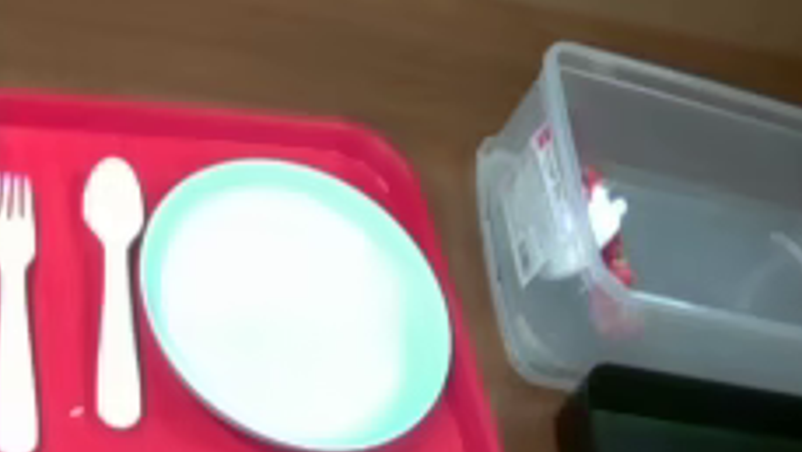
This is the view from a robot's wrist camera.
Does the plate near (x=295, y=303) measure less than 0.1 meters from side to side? No.
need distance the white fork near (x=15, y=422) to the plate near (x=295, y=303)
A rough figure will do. 0.18 meters.
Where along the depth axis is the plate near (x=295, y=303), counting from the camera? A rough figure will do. 0.64 meters.
